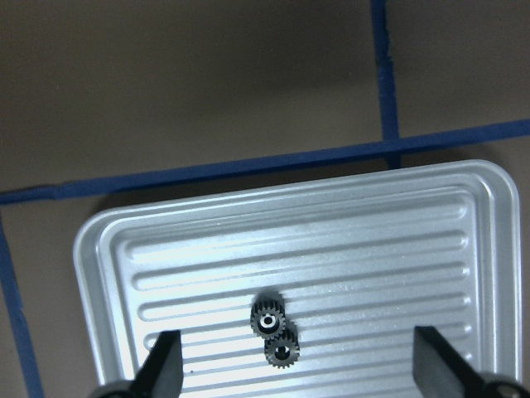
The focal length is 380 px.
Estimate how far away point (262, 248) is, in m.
0.235
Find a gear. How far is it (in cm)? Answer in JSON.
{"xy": [267, 317], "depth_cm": 23.5}
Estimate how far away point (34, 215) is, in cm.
23.3
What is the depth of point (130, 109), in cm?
22.4
